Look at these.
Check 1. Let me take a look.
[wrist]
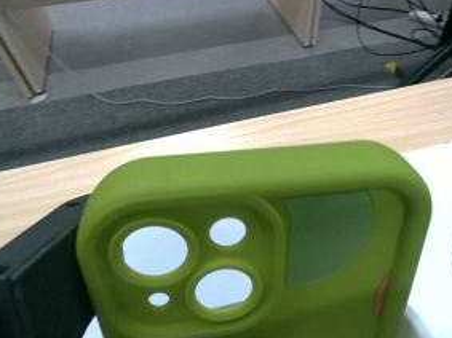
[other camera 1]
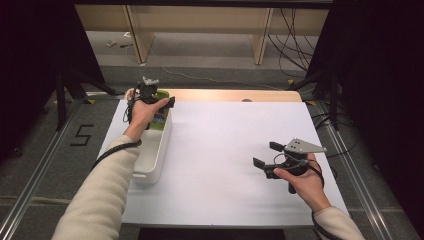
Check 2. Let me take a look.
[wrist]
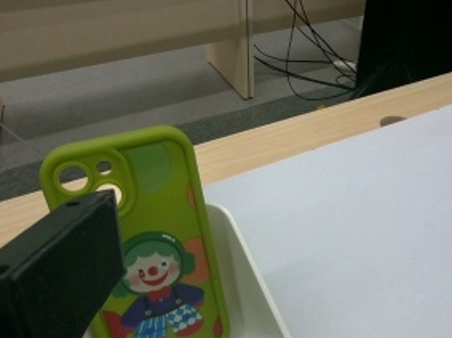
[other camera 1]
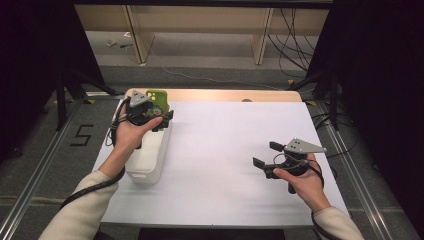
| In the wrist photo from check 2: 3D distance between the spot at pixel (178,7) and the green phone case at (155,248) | 144.5 cm |
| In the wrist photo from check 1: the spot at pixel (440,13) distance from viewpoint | 168.4 cm |
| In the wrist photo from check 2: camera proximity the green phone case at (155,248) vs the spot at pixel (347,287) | The green phone case at (155,248) |
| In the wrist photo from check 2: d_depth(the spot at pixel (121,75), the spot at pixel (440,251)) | 186.2 cm |
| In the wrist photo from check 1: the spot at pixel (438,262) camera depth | 20.1 cm |
